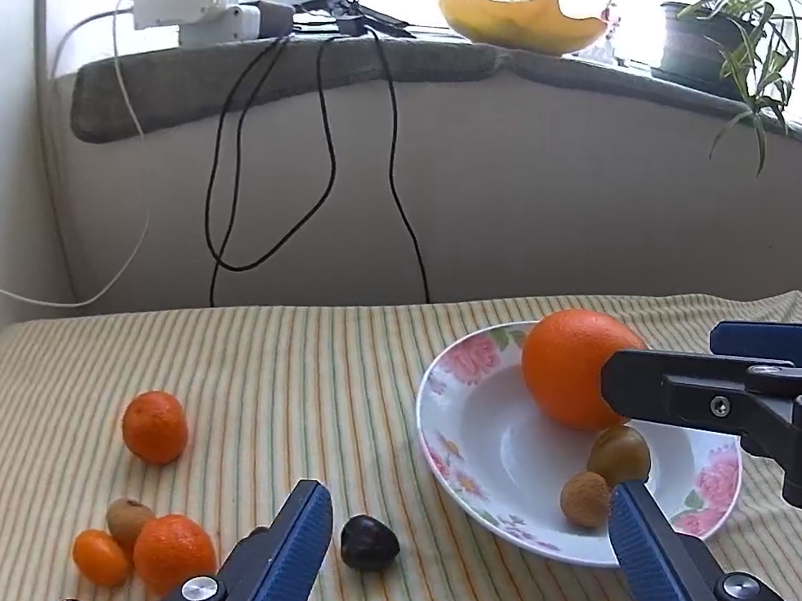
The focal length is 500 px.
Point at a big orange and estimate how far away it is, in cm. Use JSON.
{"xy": [568, 346], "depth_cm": 25.7}
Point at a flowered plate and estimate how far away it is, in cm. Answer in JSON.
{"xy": [501, 456], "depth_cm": 25.8}
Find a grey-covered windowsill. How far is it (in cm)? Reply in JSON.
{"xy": [174, 88], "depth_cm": 35.0}
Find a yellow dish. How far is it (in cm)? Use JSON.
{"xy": [536, 25], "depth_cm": 40.0}
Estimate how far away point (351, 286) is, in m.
0.514
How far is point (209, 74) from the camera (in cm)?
35.3
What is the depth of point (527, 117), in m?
0.450
